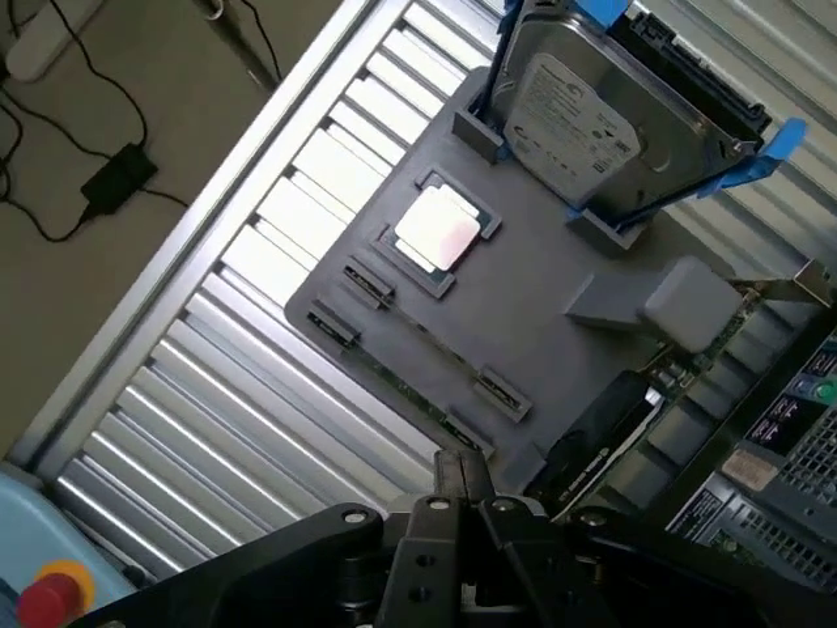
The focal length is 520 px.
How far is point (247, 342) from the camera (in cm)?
34.5
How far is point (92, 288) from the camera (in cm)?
120.9
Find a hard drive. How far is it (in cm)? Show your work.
Position in the image: (611, 111)
Edges: (515, 29), (701, 185)
Apparent span = sqrt((701 - 515)**2 + (185 - 29)**2) = 243 px
Actual span ~ 9.9 cm
Distance = focal length * actual span / apparent span = 520 * 9.9 / 243 = 21.2 cm
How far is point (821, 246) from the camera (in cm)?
33.2
